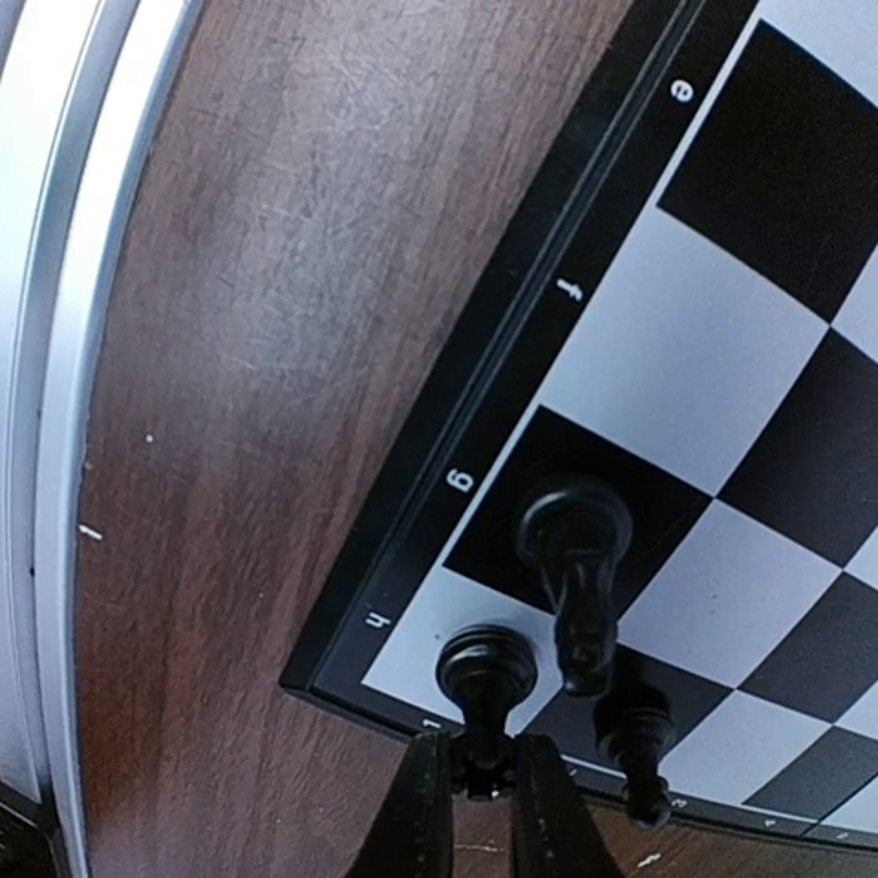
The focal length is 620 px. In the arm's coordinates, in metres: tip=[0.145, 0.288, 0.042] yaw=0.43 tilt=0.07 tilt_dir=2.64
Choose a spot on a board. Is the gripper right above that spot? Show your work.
Board: pixel (758, 310)
Where the gripper would land: (482, 767)
Error right in the image ≈ 0.039 m
Error up in the image ≈ 0.071 m
Image right, in the arm's axes = (cos(yaw), sin(yaw)) = (cos(0.43), sin(0.43)) = (0.909, 0.417)
Image up, in the arm's axes = (-sin(yaw), cos(yaw)) = (-0.417, 0.909)
Move = error right · image right + error up · image up = 0.039 · (0.909, 0.417) + 0.071 · (-0.417, 0.909) = (0.006, 0.081) m
Goal = tip + move = (0.145, 0.288) + (0.006, 0.081) = (0.151, 0.369) m
Distance to move = √(0.006² + 0.081²) = 0.081 m
Lined up (within 0.02 m)? 0.081 ≥ 0.02, so no
